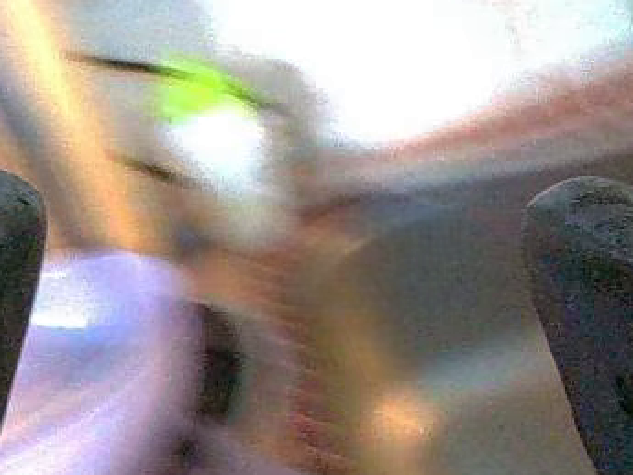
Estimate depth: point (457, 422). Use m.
Depth: 0.470 metres.
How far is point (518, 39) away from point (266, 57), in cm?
That's roughly 17.5 centimetres.
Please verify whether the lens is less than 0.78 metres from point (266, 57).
Yes
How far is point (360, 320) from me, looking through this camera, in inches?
Around 17.6 inches.
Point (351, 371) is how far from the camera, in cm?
43.4 centimetres, roughly.
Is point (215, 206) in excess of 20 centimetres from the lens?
Yes
